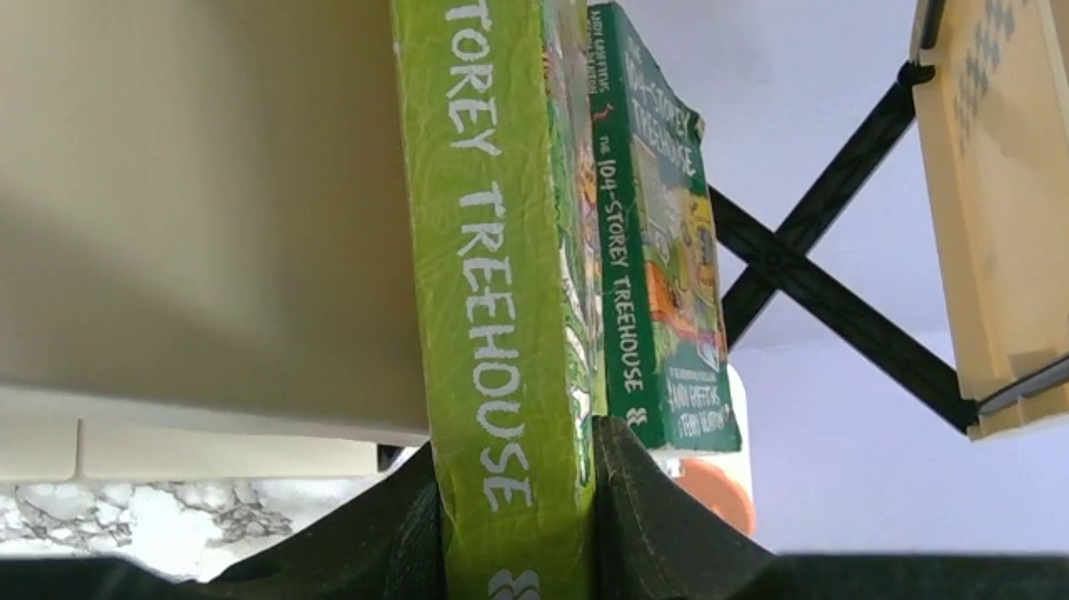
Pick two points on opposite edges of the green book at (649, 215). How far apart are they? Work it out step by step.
Physical size ~ 20.0 cm
Opposite edges: (625, 16), (678, 453)
Size in pixels = sqrt((678 - 625)**2 + (453 - 16)**2) = 440 px
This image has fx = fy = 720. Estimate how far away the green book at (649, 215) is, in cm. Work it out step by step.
Distance from the camera = focal length * physical size / size in pixels = 720 * 20.0 / 440 = 32.7 cm
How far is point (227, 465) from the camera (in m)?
0.396
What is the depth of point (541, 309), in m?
0.101
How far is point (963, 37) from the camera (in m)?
0.363
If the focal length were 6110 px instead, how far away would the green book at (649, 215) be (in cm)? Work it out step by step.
Distance from the camera = focal length * physical size / size in pixels = 6110 * 20.0 / 440 = 277.7 cm
